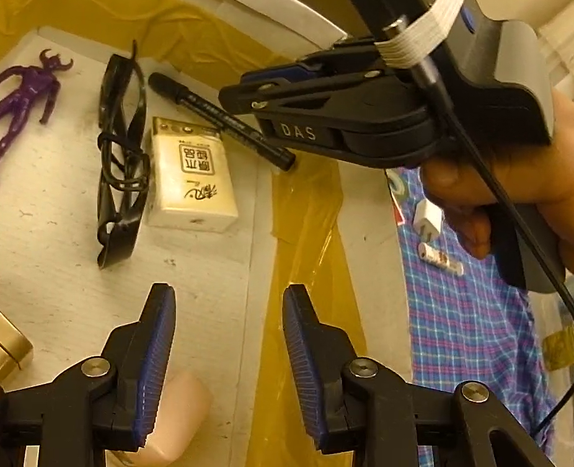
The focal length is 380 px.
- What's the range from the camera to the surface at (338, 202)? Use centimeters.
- About 20.5 cm from the camera.
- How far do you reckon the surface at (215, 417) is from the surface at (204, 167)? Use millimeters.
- 155 mm or so.
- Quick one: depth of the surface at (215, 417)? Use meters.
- I'd estimate 0.200 m.
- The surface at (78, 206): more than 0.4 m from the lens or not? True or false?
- false
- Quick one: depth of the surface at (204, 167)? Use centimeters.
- Estimated at 23.9 cm.
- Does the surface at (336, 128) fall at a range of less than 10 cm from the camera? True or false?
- false
